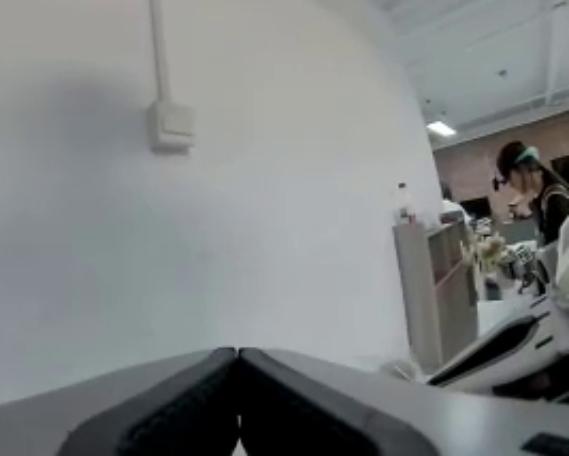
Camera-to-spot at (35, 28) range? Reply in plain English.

Estimated at 0.41 meters.

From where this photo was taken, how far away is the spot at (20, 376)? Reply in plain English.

0.37 meters, roughly.

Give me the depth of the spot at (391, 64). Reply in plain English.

Roughly 1.85 meters.

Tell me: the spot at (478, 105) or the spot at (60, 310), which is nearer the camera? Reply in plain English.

Closer: the spot at (60, 310)

